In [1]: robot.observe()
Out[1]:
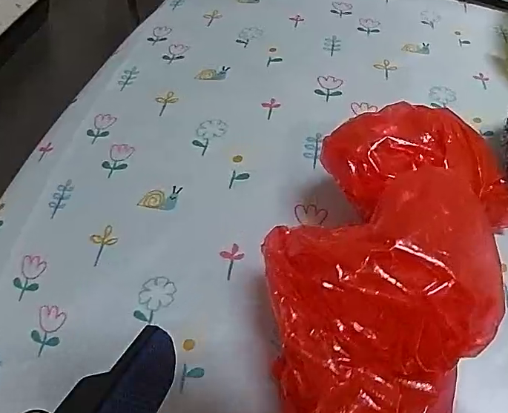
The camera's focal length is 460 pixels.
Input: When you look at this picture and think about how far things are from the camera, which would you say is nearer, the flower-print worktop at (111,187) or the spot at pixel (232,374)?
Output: The spot at pixel (232,374).
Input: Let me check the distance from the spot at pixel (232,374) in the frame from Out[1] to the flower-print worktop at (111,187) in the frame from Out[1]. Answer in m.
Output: Approx. 0.114 m.
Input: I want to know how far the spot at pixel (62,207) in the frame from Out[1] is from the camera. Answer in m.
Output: Approx. 0.222 m.
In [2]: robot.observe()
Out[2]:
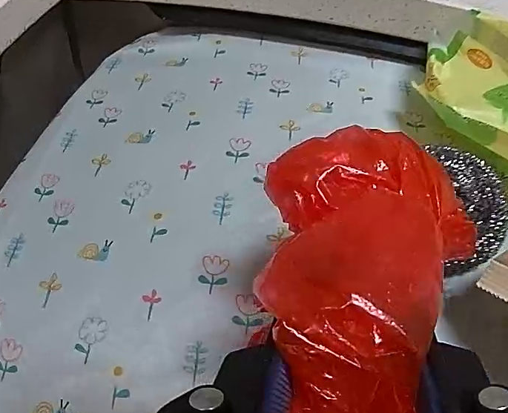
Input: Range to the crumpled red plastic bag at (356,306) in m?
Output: Approx. 0.097 m.
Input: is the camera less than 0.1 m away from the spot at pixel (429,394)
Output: Yes.
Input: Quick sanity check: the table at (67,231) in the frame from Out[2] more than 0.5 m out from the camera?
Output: No.
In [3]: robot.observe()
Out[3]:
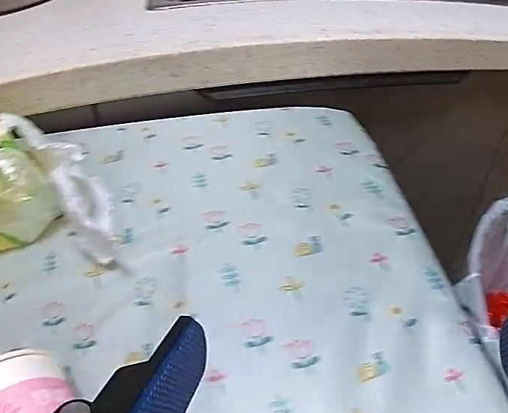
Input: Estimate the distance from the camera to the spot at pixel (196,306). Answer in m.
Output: Approx. 0.283 m.
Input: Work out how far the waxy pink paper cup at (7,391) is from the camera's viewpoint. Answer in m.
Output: Approx. 0.196 m.
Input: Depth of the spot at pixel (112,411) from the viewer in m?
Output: Approx. 0.082 m.
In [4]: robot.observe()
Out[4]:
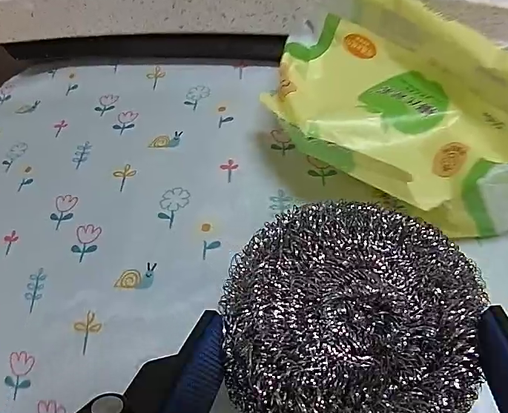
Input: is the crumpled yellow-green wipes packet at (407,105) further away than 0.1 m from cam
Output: Yes.
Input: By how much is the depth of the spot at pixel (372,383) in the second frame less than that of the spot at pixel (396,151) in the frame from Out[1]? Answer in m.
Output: 0.049 m.
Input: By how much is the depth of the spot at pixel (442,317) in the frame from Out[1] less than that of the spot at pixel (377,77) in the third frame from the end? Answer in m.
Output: 0.257 m.
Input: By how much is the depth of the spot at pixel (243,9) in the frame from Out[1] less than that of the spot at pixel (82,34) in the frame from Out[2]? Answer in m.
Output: 0.117 m.
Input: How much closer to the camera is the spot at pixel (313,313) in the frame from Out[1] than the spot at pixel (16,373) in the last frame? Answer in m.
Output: 0.066 m.
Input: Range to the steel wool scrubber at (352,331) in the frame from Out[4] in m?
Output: Approx. 0.109 m.
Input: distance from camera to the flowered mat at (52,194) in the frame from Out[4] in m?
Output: Approx. 0.256 m.
